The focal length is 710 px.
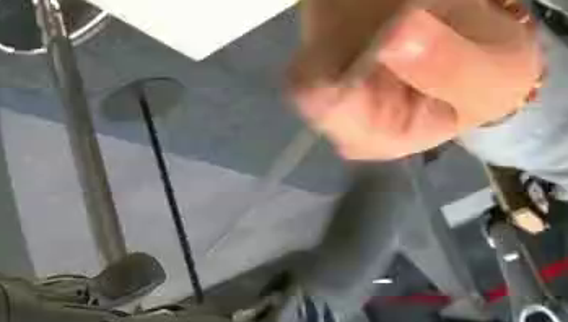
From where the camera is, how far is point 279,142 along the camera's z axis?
322.0 cm

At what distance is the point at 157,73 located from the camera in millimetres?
2227

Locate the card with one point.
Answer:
(290,163)

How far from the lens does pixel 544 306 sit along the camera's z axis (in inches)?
70.22

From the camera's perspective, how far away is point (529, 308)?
1796 millimetres

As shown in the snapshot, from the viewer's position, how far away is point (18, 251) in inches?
49.17
